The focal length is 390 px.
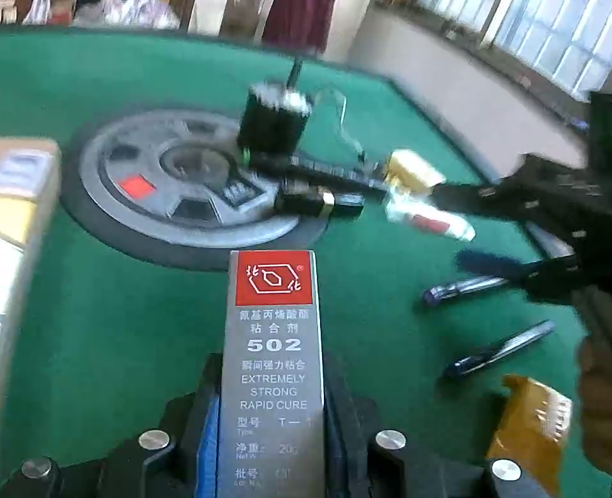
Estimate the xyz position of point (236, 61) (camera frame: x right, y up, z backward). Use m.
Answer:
(-0.097, 0.280, -0.530)

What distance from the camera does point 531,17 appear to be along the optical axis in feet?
3.92

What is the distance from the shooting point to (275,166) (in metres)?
0.32

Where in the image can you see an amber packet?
[530, 424]

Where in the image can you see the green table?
(113, 320)

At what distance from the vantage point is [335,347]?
0.22m

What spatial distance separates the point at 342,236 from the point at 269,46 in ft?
1.64

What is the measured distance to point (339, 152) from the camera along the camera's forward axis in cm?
40.8

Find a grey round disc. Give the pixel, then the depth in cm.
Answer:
(137, 194), 25.7 cm

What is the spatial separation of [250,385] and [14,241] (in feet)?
0.47

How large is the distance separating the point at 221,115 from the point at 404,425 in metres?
0.33

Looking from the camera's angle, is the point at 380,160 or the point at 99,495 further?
the point at 380,160

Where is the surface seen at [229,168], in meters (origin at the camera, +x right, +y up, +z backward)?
(-0.062, 0.066, -0.315)

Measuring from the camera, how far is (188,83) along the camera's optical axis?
42.2 centimetres

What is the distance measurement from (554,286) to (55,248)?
336mm

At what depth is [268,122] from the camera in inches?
12.56

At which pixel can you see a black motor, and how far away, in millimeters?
[273, 115], 316 millimeters

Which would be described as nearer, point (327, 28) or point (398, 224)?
point (398, 224)

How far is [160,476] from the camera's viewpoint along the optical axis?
6.7 centimetres

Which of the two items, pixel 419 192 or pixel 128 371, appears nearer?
pixel 128 371

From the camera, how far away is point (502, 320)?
299 millimetres
